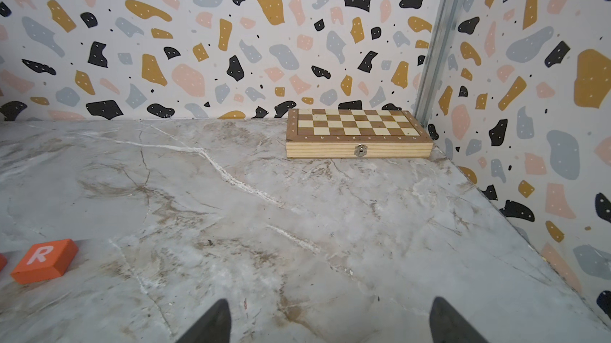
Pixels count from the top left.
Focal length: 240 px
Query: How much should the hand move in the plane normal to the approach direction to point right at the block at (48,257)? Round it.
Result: left: 0.25 meters / down: 0.07 meters
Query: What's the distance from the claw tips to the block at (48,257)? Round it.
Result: about 0.28 meters
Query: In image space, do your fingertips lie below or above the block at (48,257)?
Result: below
